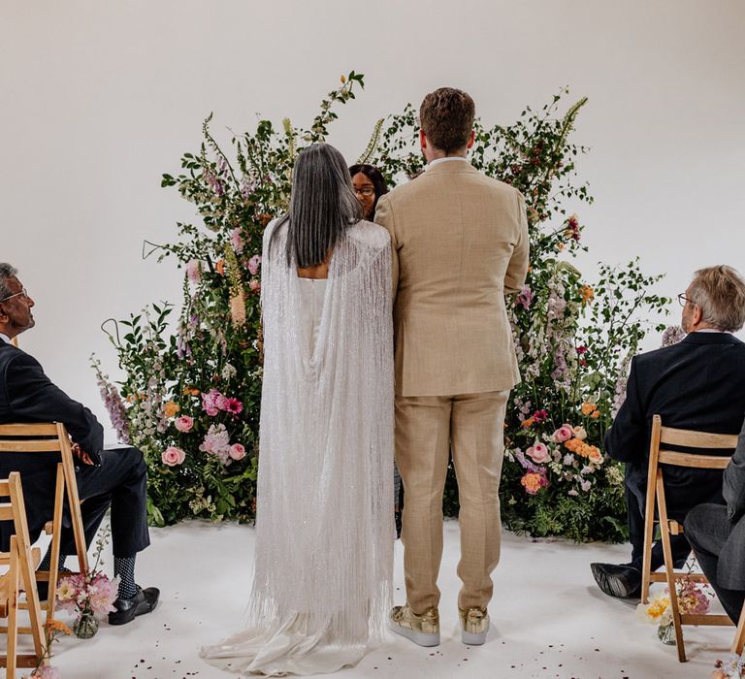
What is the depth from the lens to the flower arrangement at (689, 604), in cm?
305.9
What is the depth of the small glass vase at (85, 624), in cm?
313.9
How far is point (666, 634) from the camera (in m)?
3.059
